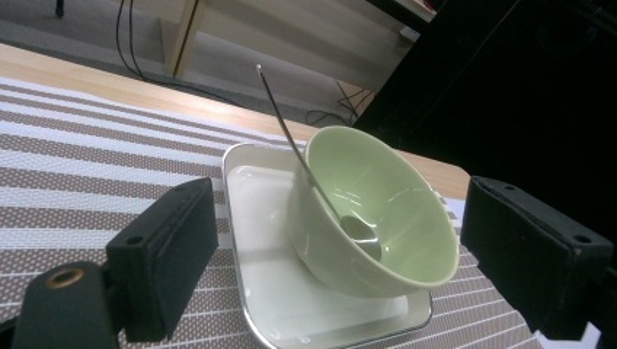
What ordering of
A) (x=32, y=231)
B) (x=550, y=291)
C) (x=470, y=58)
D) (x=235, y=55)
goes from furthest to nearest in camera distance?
(x=235, y=55)
(x=470, y=58)
(x=32, y=231)
(x=550, y=291)

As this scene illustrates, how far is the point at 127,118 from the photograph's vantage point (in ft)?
0.76

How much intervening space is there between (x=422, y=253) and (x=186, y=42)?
137.0 cm

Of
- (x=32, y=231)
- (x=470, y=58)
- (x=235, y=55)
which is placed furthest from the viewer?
(x=235, y=55)

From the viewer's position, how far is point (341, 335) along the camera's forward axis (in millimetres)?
192

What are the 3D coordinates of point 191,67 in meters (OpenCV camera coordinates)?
(-0.563, -0.511, 1.505)

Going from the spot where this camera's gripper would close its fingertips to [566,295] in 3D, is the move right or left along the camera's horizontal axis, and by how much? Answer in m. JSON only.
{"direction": "right", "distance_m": 0.038}

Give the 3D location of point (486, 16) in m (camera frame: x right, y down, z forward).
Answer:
(0.648, -0.575, 1.141)

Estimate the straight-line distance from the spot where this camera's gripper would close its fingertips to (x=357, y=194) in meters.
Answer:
0.14

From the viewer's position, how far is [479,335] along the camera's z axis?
0.27m

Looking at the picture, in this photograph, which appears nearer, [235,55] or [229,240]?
[229,240]

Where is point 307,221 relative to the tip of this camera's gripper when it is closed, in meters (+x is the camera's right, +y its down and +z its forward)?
(-0.010, 0.019, 0.063)

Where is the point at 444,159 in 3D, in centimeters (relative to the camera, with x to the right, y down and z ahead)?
(62.6, -7.0, 145.4)

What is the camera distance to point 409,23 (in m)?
1.12

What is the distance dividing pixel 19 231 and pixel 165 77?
4.509ft

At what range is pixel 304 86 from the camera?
6.578 ft

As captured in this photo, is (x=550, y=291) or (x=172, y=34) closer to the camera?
(x=550, y=291)

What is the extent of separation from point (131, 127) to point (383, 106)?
51.03 inches

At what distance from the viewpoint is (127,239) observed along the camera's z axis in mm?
65

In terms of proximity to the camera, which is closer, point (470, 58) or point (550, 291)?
point (550, 291)

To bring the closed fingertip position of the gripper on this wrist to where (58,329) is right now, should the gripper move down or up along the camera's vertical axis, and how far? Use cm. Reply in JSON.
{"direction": "down", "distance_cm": 1.7}

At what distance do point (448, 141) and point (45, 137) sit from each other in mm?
1486

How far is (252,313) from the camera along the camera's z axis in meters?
0.17

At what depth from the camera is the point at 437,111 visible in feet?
4.55

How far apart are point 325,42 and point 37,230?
62.14 inches

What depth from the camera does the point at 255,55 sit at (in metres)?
1.85

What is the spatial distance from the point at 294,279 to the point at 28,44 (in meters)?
1.41
